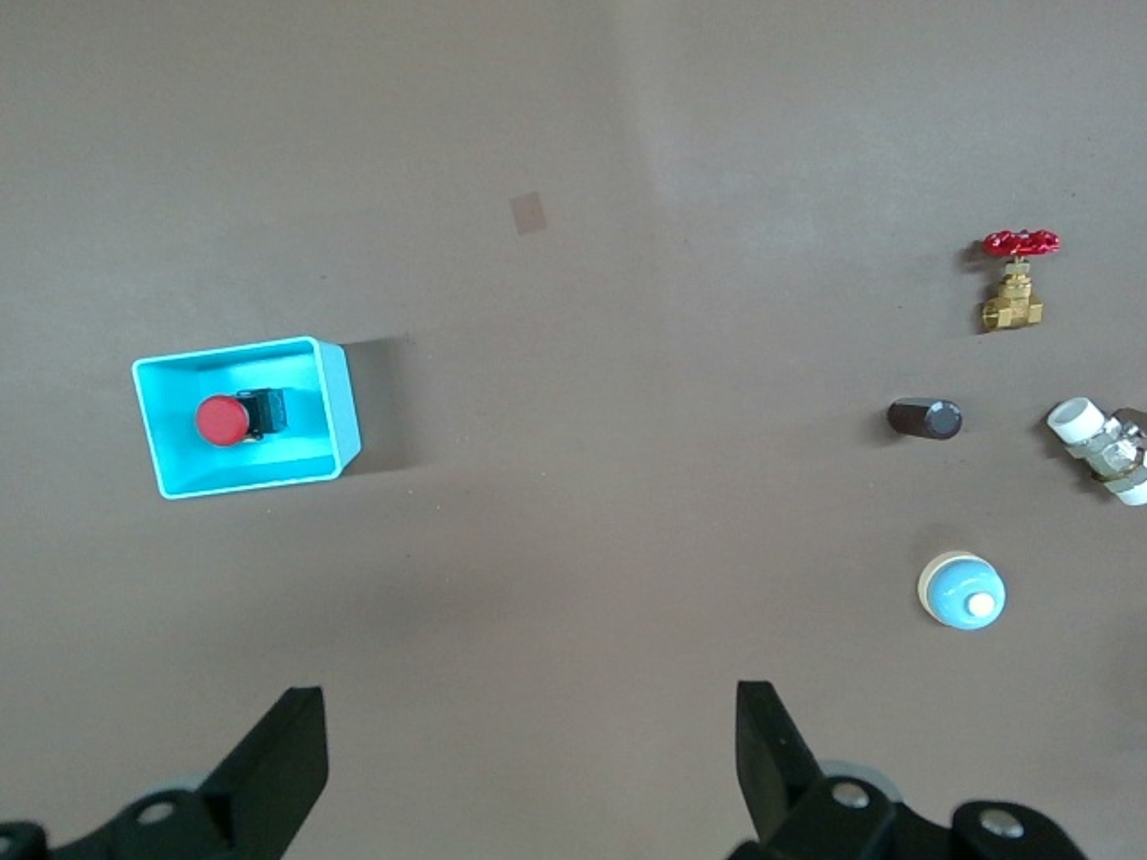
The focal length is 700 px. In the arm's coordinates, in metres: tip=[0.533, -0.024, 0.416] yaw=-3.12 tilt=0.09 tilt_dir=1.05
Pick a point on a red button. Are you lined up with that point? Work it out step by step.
Red button: pixel (221, 420)
Spot straight below the gripper: (590, 429)
Error right in the image ≈ -0.271 m
Error up in the image ≈ 0.023 m
Image right, in the arm's axes = (cos(yaw), sin(yaw)) = (cos(-3.12), sin(-3.12)) = (-1.000, -0.022)
Image up, in the arm's axes = (-sin(yaw), cos(yaw)) = (0.022, -1.000)
Move = error right * image right + error up * image up = -0.271 * (-1.000, -0.022) + 0.023 * (0.022, -1.000) = (0.272, -0.017) m
New position = tip + move = (0.533, -0.024) + (0.272, -0.017) = (0.805, -0.041) m
Distance to move = sqrt(0.272^2 + (-0.017)^2) = 0.273 m
Lined up (within 0.02 m)? 0.273 >= 0.02, so no
